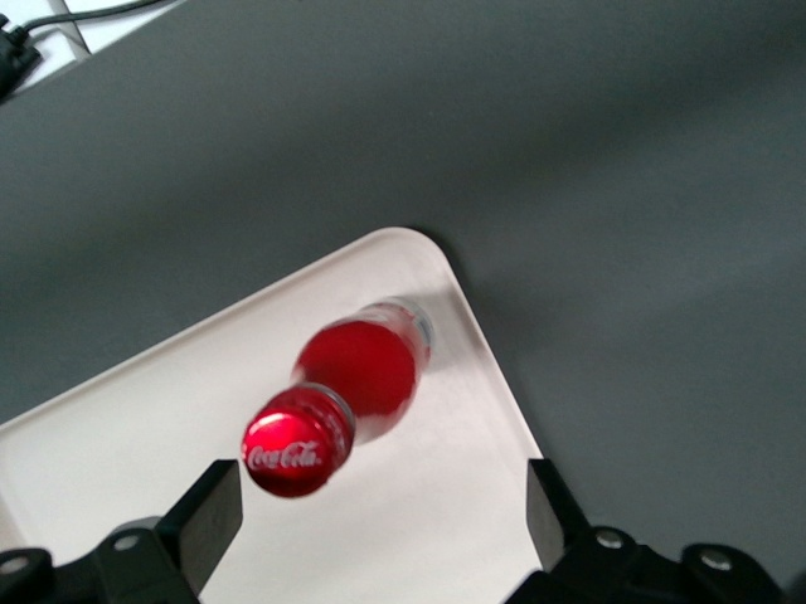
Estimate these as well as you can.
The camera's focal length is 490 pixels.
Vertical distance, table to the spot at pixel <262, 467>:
0.173 m
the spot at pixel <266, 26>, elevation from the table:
0.000 m
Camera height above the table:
0.299 m
